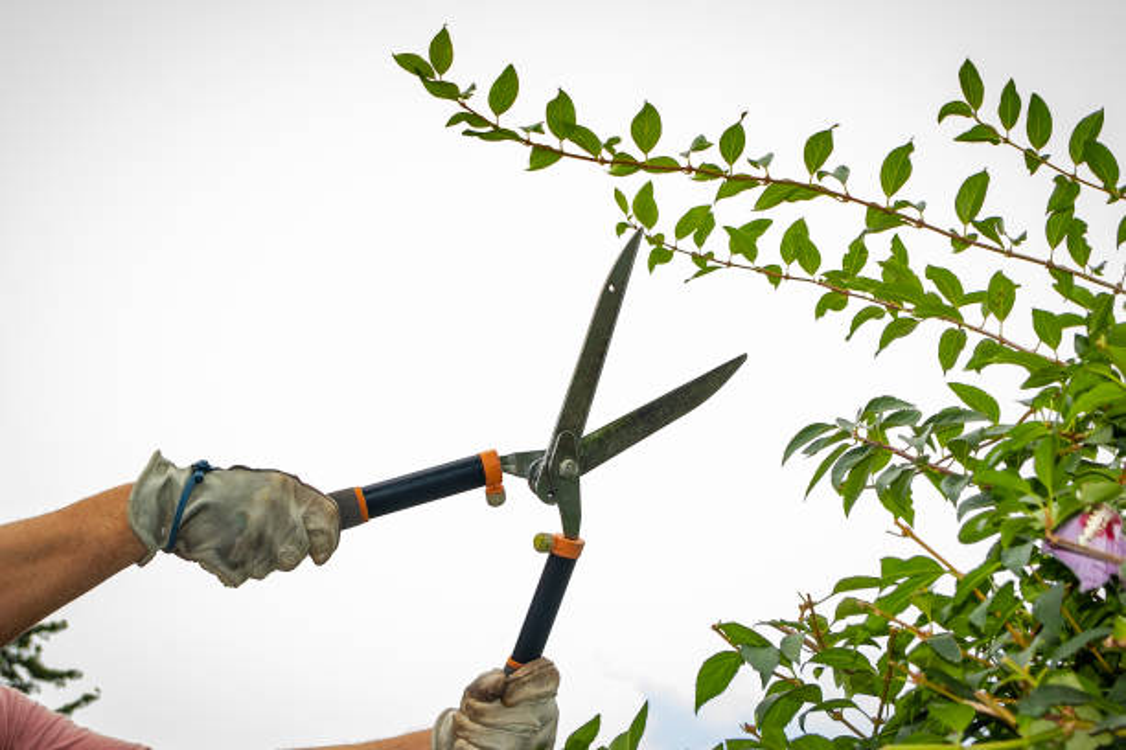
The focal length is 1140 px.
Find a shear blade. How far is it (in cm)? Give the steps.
Position in the image: (595, 346)
Endpoints: (549, 449), (637, 232)
Size in the image = √((637 - 549)² + (449 - 232)²) = 234 px
Actual size ≈ 21.2 cm
Depth = focal length · actual size / size in the image = 1140 · 21.2 / 234 = 103.3 cm
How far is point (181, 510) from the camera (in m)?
0.971
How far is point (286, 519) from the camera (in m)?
1.010
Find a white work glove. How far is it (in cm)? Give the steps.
Position in the image: (234, 519)
Endpoints: (129, 504), (339, 534)
Size in the image = √((339 - 129)² + (534 - 504)²) = 212 px
Actual size ≈ 18.6 cm
Depth = focal length · actual size / size in the image = 1140 · 18.6 / 212 = 100.0 cm
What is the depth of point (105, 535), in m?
0.932
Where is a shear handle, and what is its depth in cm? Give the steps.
Position in the image: (420, 488)
Endpoints: (339, 508), (499, 469)
Size in the image = √((499 - 339)² + (508 - 469)²) = 165 px
Actual size ≈ 15.2 cm
Depth = focal length · actual size / size in the image = 1140 · 15.2 / 165 = 105.0 cm
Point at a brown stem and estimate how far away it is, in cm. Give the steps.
Position in the image: (828, 193)
Endpoints: (459, 105), (1121, 287)
Size in the image = √((1121 - 459)² + (287 - 105)²) = 687 px
Actual size ≈ 56.6 cm
Depth = focal length · actual size / size in the image = 1140 · 56.6 / 687 = 93.9 cm
